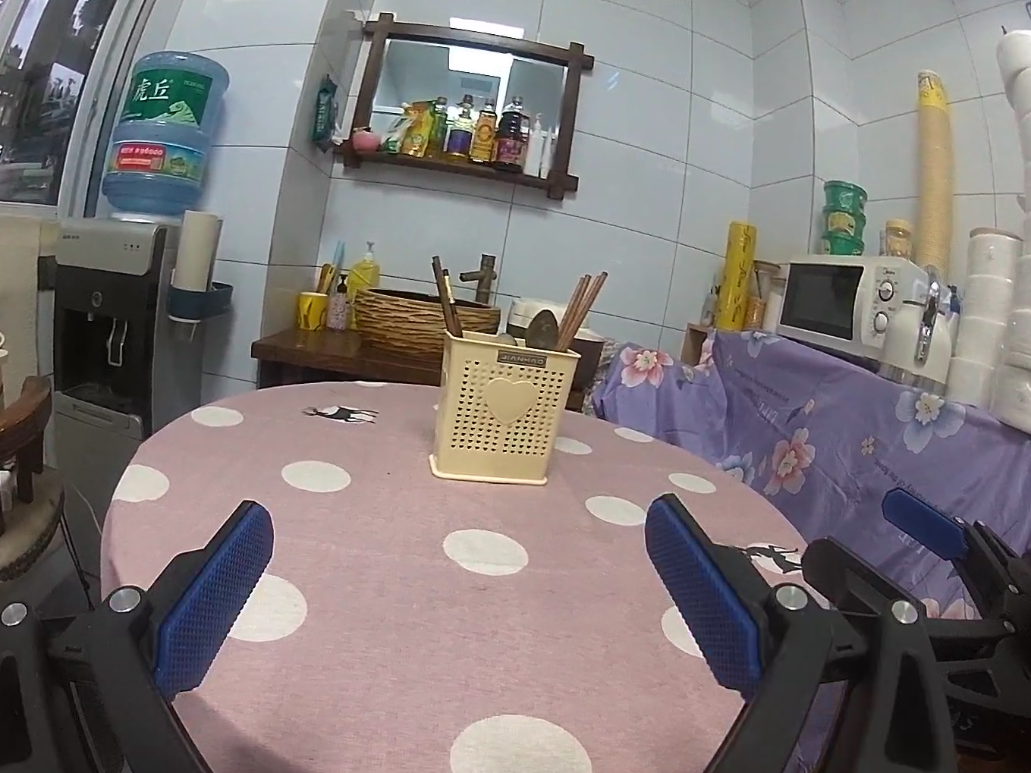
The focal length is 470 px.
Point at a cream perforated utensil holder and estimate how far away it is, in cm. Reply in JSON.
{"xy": [501, 405], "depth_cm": 49.0}
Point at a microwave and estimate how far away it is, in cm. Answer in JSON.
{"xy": [838, 303], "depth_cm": 87.3}
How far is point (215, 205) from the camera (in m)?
1.018
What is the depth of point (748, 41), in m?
1.275
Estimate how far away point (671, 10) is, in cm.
125.9
